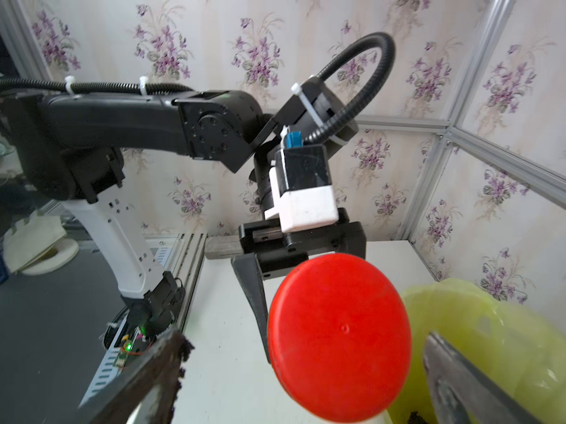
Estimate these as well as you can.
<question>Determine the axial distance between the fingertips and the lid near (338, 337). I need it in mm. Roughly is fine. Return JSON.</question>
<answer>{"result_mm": 14}</answer>
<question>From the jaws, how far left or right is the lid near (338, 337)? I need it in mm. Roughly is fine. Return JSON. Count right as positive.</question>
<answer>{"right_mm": 17}</answer>
